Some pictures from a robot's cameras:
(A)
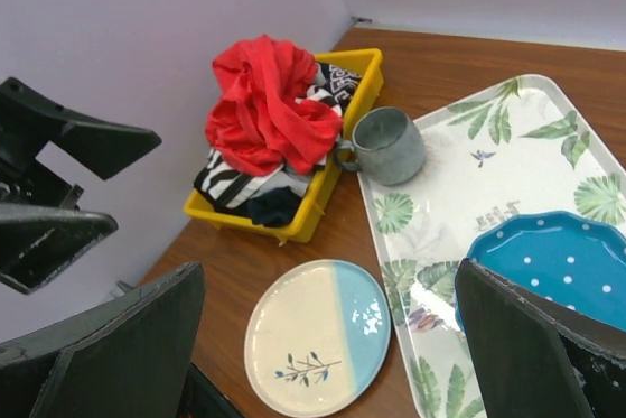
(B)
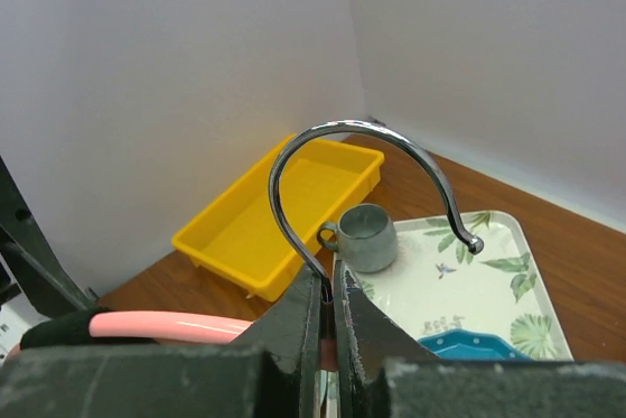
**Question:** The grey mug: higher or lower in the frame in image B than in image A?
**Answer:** Lower

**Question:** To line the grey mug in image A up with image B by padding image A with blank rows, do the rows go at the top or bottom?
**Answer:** Top

